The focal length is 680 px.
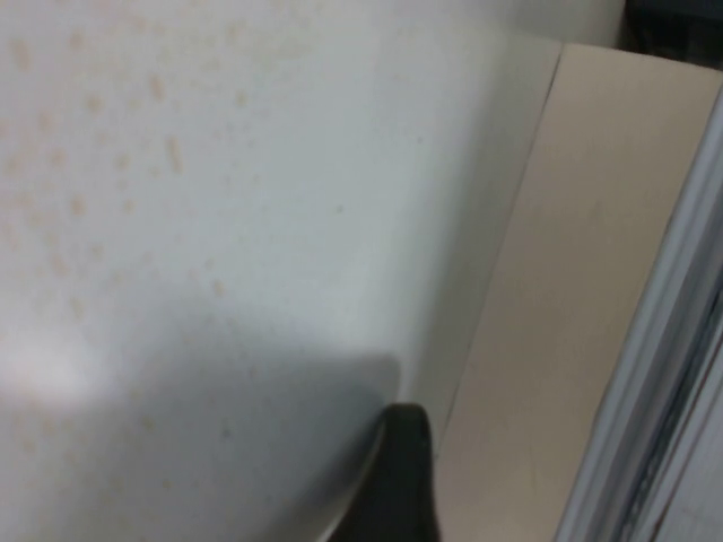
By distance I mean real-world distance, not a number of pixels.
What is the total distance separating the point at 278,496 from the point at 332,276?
32 millimetres

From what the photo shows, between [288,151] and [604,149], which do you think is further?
[604,149]

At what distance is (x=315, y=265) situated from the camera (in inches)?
3.32

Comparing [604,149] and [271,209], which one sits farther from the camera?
[604,149]

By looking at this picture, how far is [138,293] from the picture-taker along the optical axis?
0.194 ft

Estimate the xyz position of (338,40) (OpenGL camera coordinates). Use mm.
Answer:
(-2, 26, -74)

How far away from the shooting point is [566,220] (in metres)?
0.149

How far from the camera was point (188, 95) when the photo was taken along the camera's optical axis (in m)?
0.057

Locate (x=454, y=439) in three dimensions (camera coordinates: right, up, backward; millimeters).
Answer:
(24, -39, -165)

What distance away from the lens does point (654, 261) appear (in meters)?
0.134

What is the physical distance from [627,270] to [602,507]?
0.050 metres

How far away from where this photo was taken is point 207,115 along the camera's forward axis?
0.060 metres

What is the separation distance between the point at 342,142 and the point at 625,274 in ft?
0.273

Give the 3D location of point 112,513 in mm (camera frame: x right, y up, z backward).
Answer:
(-23, -22, -65)

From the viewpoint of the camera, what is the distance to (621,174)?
141 mm

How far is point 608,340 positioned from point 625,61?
0.058 meters

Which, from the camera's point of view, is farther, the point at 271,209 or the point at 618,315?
the point at 618,315

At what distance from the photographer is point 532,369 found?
153 mm

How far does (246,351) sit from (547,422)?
0.095 m

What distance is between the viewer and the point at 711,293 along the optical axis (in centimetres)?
13.0

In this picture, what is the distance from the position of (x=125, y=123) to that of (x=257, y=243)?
0.022m
